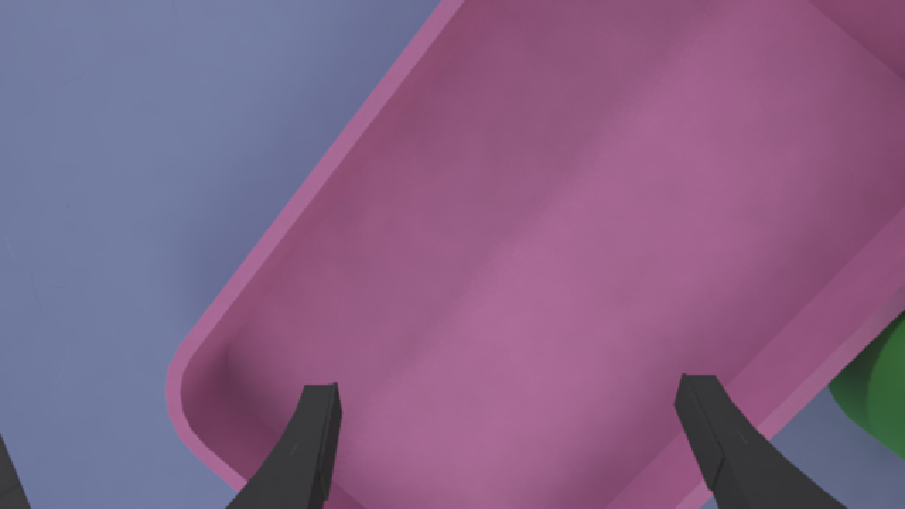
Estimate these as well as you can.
Q1. How far should the hand move laterally to line up with the spot at pixel (649, 417)? Tell me briefly.
A1. That's 0.070 metres to the right.

Q2. Nearer to the end effector: the spot at pixel (6, 140) or the tray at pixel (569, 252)? Tell me briefly.
A2. I'd say the tray.

Q3. Check the distance from my fingertips to the spot at pixel (3, 68). Tell me briefly.
A3. I estimate 0.276 metres.

Q4. What forward advance puts the fingertips level with the spot at pixel (649, 417)? Tell me briefly.
A4. 0.075 metres.

